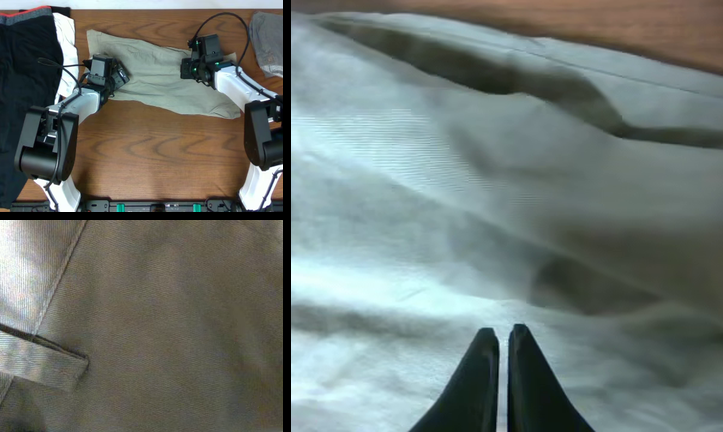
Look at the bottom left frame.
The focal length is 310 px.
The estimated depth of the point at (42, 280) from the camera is 9.3 centimeters.
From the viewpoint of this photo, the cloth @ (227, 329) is 9.9 centimeters away.
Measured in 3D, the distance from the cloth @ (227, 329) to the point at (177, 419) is 3.3 centimeters.
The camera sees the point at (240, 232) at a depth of 9.6 centimeters.
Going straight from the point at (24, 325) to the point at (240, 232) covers 7.1 centimeters.
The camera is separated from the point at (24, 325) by 9.4 centimeters.
